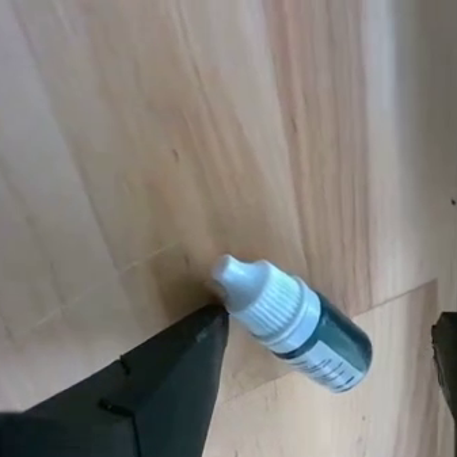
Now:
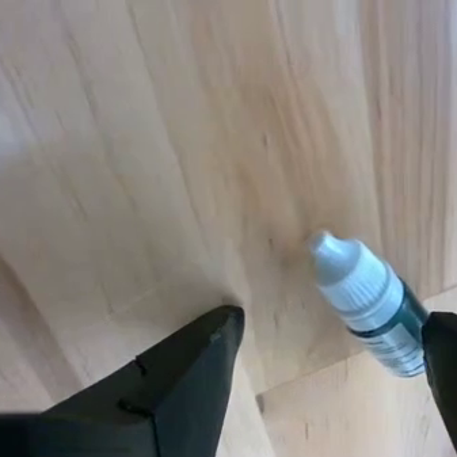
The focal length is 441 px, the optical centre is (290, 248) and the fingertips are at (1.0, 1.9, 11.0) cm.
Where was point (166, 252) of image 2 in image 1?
[69, 271]
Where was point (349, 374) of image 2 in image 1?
[278, 395]
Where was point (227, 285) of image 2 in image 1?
[140, 308]
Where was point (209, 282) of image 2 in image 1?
[121, 304]
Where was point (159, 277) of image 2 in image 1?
[63, 298]
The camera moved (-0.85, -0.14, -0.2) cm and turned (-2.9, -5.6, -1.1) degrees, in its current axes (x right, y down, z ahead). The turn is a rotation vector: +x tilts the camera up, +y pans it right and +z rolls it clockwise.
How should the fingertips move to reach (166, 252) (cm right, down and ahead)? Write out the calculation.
Match in image 1: (69, 271)
Lens distortion: small
Corrected for the turn = (69, 271) rotated by (2.9, 5.6, 1.1) degrees = (121, 244)
Parallax in x = 121 - 166 = -45 px
Pixels from centre = 121 - 290 = -169 px
Depth = (focal length * move right - pixels from centre * move ahead) / parallax = (441 * (-0.85) - (-169) * (-0.2)) / (-45) = (-374.85 - 33.8) / (-45) = -408.65 / (-45) = 9.1 cm
Right of the camera = (x - centre x) * depth / focal length = (166 - 290) * 9.1 / 441 = -2.6 cm
Down from the camera = (y - centre y) * depth / focal length = (252 - 248) * 9.1 / 441 = 0.1 cm
From the fingertips = (right, down, depth) - fingertips = (-2.6, 0.1, 9.1) - (1.0, 1.9, 11.0) = (-3.6, -1.8, -1.9) cm
Would the fingertips close on that exact spot? no
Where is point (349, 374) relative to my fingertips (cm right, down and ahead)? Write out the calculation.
Match in image 1: (278, 395)
Lens distortion: small
Corrected for the turn = (278, 395) rotated by (2.9, 5.6, 1.1) degrees = (318, 371)
Parallax in x = 318 - 349 = -31 px
Pixels from centre = 318 - 290 = 28 px
Depth = (focal length * move right - pixels from centre * move ahead) / parallax = (441 * (-0.85) - 28 * (-0.2)) / (-31) = (-374.85 - (-5.6)) / (-31) = -369.25 / (-31) = 11.9 cm
Right of the camera = (x - centre x) * depth / focal length = (349 - 290) * 11.9 / 441 = 1.6 cm
Down from the camera = (y - centre y) * depth / focal length = (374 - 248) * 11.9 / 441 = 3.4 cm
From the fingertips = (right, down, depth) - fingertips = (1.6, 3.4, 11.9) - (1.0, 1.9, 11.0) = (0.6, 1.5, 0.9) cm
Would the fingertips close on that exact spot? maybe
